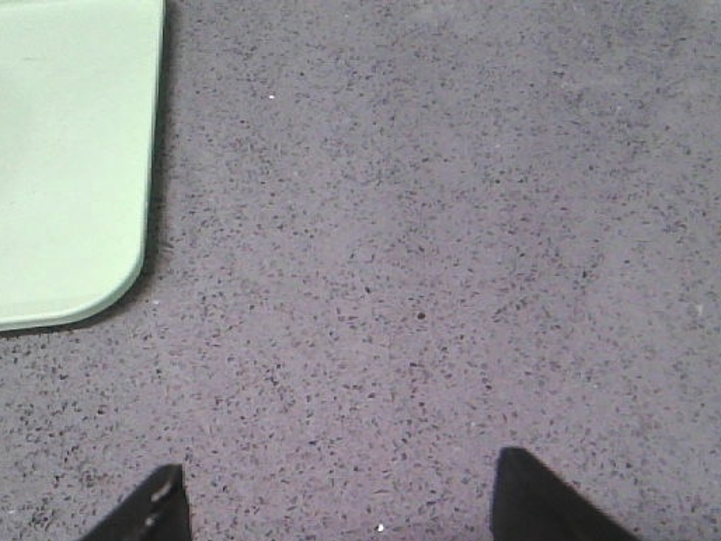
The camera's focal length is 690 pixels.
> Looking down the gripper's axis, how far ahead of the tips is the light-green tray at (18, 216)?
Estimated 23.8 centimeters.
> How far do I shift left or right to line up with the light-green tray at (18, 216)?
15.9 centimeters left, approximately.
